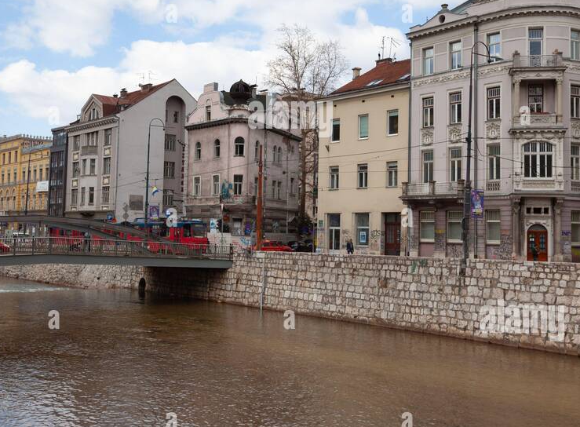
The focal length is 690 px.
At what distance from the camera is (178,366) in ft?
84.2

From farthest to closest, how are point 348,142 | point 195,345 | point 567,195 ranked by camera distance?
point 348,142 > point 567,195 > point 195,345

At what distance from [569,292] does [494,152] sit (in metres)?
15.2

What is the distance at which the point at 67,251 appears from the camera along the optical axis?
38.6m

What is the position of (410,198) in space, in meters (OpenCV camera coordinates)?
(7.59, -0.95, 43.80)

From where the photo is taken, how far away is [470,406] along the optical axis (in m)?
20.6

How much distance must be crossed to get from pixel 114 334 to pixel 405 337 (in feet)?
43.8

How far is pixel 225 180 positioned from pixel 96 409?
43990mm

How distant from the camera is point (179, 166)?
73.3 meters

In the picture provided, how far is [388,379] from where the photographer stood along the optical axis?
78.5 feet

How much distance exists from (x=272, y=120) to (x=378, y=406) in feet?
157

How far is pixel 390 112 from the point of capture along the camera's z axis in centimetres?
4725

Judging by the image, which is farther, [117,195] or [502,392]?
[117,195]

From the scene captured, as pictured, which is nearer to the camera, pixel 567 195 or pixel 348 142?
pixel 567 195

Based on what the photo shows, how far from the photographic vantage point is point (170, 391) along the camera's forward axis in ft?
72.1

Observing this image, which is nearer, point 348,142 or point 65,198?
point 348,142

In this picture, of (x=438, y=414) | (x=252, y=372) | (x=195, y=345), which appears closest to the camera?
(x=438, y=414)

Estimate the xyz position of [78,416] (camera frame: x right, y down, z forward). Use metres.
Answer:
(-5.71, 5.45, 19.24)

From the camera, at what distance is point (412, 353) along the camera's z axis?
28492mm

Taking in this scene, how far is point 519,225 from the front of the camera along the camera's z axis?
39.9 metres

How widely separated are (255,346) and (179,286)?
67.0 feet

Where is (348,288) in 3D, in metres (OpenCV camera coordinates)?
(3.12, 3.93, 37.14)

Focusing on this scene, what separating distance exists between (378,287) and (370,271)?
1.04 meters
